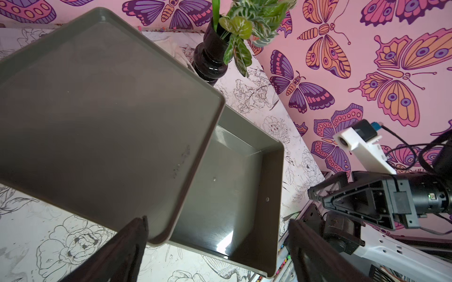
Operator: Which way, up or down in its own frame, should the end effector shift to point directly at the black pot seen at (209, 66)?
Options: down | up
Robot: up
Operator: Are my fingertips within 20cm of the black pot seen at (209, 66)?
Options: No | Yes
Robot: No
